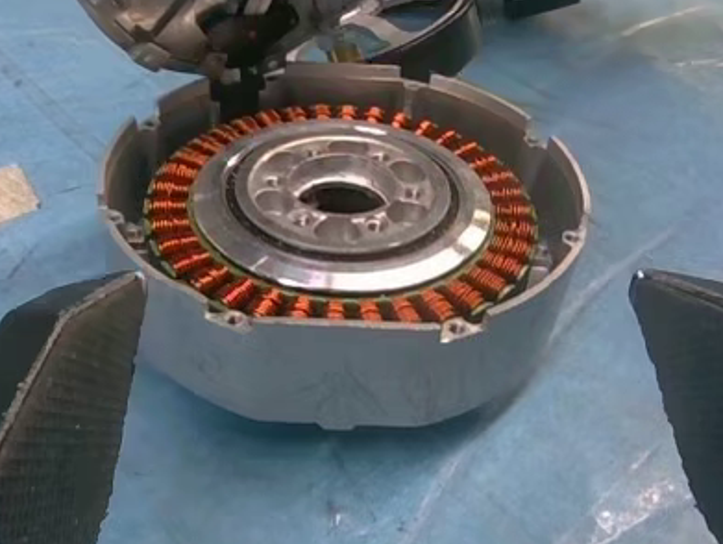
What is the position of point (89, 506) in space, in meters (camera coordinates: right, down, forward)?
(-0.031, 0.027, 0.082)

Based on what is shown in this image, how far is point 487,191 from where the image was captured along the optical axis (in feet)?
0.506

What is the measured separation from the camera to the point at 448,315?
0.418 ft

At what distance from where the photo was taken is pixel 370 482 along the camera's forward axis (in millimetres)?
132

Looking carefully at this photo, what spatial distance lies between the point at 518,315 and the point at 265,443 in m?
0.052

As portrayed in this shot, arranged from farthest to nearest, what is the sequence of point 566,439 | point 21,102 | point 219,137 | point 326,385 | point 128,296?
point 21,102, point 219,137, point 566,439, point 326,385, point 128,296

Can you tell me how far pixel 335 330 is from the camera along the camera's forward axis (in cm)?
11.3

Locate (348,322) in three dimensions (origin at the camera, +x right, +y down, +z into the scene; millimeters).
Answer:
(-2, 8, 113)

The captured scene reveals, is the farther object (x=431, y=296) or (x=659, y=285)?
(x=431, y=296)

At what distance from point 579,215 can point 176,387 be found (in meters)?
0.085

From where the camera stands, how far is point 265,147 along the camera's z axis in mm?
157

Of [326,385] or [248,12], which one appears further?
[248,12]

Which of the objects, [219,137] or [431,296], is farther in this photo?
[219,137]

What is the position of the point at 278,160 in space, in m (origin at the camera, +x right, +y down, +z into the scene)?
(-0.018, -0.024, 0.154)

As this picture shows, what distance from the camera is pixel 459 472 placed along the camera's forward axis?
135 mm

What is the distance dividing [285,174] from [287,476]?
0.060m

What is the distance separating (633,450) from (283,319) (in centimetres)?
7.4

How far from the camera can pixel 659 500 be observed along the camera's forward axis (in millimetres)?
133

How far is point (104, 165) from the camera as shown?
138mm

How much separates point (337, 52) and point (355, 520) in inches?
4.57

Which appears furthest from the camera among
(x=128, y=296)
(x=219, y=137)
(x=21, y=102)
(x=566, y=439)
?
(x=21, y=102)

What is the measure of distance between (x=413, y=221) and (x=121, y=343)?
0.229ft

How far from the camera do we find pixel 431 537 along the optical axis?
124 mm
